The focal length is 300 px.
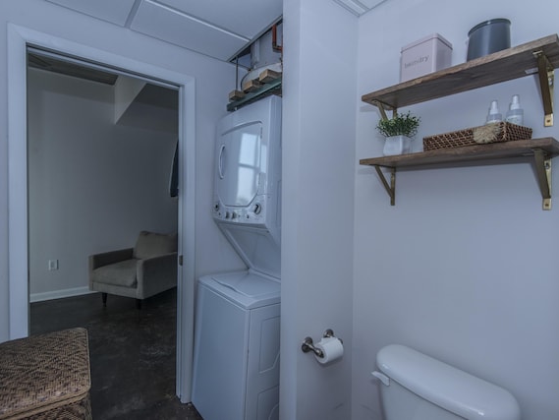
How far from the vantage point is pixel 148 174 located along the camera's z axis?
4.46m

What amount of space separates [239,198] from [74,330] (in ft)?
2.96

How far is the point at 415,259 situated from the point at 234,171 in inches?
39.8

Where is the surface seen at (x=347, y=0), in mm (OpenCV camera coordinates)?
(295, -907, 1304)

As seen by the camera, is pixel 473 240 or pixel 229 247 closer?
pixel 473 240

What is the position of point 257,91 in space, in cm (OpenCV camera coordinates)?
(-12, -64, 164)

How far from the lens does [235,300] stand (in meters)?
1.49

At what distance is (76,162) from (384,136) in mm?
3994

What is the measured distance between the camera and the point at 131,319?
128 inches

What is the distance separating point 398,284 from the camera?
1285mm

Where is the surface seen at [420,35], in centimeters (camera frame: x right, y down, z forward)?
(57, -70, 121)

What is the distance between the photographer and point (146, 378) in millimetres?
2177

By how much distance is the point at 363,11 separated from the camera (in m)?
1.39

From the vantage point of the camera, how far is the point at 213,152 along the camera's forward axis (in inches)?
76.6

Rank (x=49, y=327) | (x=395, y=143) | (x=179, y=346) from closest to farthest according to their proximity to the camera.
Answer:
(x=395, y=143)
(x=179, y=346)
(x=49, y=327)

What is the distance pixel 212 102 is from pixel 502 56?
1.54 metres

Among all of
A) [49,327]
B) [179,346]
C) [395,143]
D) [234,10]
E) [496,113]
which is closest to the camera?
[496,113]

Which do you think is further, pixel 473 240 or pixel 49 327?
pixel 49 327

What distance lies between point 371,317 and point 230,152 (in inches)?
44.6

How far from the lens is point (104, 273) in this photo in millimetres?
3462

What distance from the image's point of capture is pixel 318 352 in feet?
4.02

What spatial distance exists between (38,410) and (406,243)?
1.28 metres

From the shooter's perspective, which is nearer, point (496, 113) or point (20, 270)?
point (496, 113)
